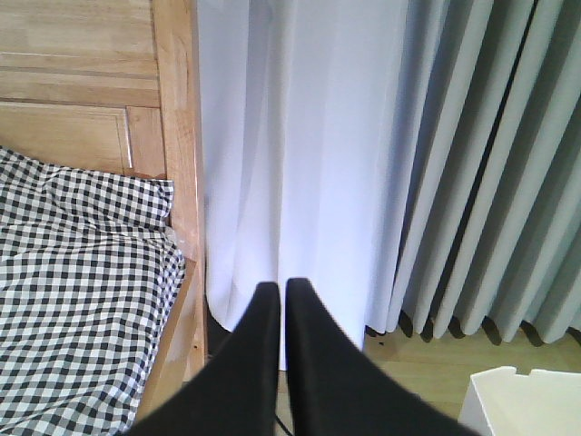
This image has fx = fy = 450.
**Question:** the depth at the point at (153, 197) in cm? Use a full sentence.
**Answer:** From the look of it, the point at (153, 197) is 89.1 centimeters from the camera.

**Question:** closest to cam between the point at (179, 100) and the point at (497, 149)? Use a full sentence.
**Answer:** In the comparison between the point at (179, 100) and the point at (497, 149), the closer to the camera is the point at (179, 100).

**Question:** distance between the point at (179, 100) and the point at (153, 197) in cm? Use a full sentence.
**Answer:** The estimated distance from the point at (153, 197) to the point at (179, 100) is 20.1 centimeters.

**Question:** From this vantage point, how far off is the point at (27, 48) in cm? Tell me briefly.
**Answer:** The depth at the point at (27, 48) is 79.1 centimeters.

**Question:** Depth ordering question: the point at (229, 218) in front of the point at (182, 321) relative to the camera? Reply YES or NO.
**Answer:** NO

